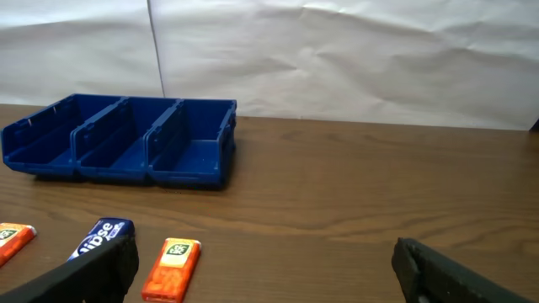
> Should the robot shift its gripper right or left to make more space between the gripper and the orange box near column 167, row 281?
right
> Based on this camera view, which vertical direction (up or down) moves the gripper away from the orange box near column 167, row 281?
up
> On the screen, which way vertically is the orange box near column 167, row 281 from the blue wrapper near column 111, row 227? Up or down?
down
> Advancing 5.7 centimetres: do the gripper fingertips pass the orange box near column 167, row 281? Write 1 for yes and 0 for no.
0
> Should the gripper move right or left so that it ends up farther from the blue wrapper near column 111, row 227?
right
